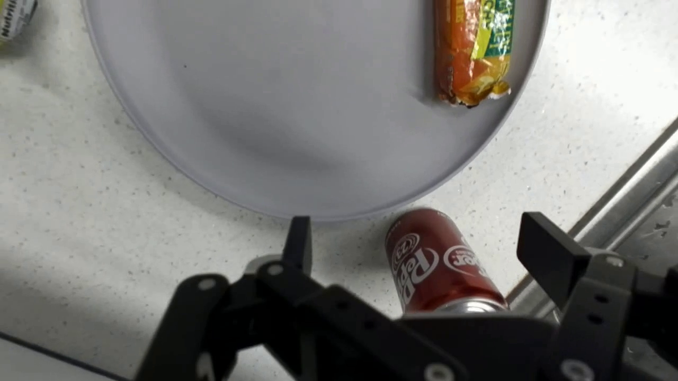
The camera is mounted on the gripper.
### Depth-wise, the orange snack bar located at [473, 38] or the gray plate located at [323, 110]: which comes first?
The orange snack bar.

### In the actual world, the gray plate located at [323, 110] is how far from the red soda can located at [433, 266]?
Around 12.1 cm.

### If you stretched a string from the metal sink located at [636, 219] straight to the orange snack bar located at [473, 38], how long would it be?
Around 21.0 cm.

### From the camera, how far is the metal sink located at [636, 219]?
Around 30.5 cm.

